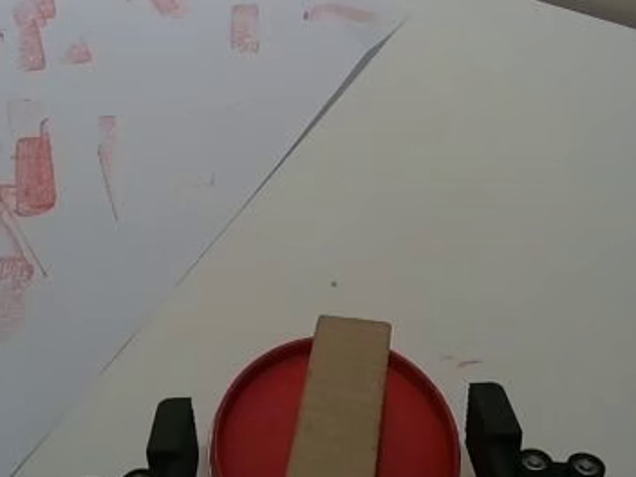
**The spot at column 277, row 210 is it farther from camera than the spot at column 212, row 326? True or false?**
True.

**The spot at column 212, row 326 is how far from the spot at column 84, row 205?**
It comes to 6.9 centimeters.

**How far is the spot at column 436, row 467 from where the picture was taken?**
18.1 centimeters from the camera.

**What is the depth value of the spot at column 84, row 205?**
It's about 24.7 centimeters away.

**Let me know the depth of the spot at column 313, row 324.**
22.1 centimeters, roughly.

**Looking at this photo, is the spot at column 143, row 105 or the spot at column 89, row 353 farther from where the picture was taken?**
The farther one is the spot at column 143, row 105.

